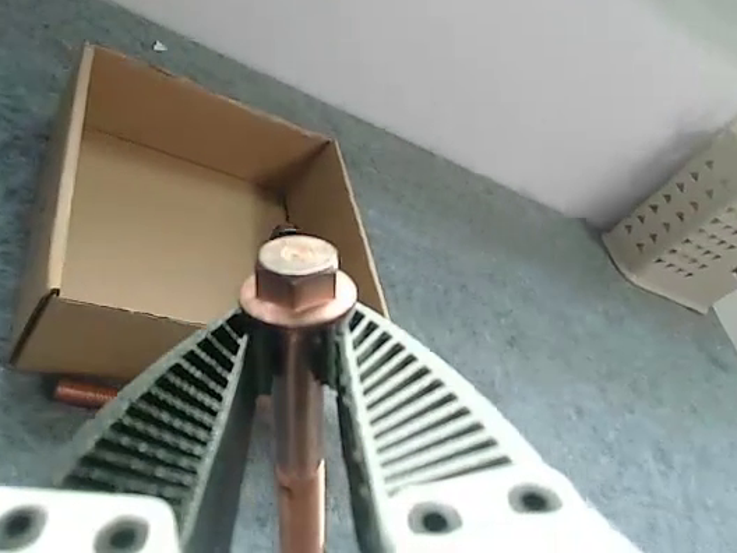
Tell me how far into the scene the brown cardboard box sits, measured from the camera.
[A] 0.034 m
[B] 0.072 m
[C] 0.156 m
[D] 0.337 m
D
